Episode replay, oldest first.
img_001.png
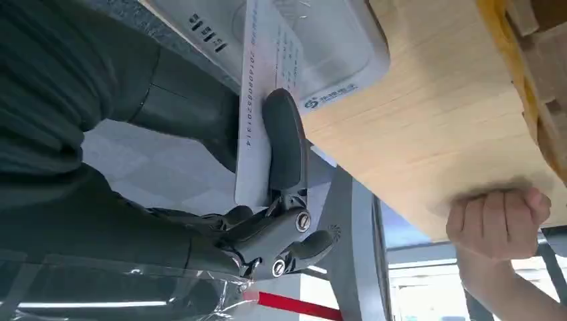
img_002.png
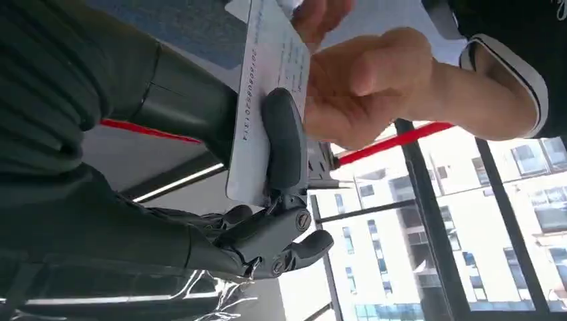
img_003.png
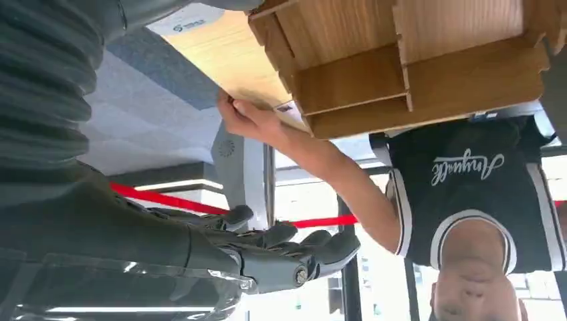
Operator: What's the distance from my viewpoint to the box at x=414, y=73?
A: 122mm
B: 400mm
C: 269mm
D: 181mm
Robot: C
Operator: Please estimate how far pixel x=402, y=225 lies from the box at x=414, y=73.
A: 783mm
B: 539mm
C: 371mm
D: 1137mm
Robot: B
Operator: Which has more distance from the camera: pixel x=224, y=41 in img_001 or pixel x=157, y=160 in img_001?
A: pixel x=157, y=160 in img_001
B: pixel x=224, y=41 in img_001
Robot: A
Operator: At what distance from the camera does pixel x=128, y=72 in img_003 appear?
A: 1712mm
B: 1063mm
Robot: A
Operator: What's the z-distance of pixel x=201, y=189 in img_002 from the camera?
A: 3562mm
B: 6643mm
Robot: A
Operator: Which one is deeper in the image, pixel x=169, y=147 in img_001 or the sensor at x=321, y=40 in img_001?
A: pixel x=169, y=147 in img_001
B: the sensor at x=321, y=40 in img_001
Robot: A
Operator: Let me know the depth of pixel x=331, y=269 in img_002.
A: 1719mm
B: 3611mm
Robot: B
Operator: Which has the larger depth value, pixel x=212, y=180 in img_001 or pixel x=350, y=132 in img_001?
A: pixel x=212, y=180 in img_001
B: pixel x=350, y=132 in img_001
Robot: A
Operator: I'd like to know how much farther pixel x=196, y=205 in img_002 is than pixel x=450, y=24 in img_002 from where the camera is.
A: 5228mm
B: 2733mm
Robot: B
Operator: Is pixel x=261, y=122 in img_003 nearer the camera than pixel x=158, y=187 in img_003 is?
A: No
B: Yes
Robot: B
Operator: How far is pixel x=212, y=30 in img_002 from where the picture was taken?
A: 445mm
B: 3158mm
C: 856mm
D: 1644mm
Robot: D
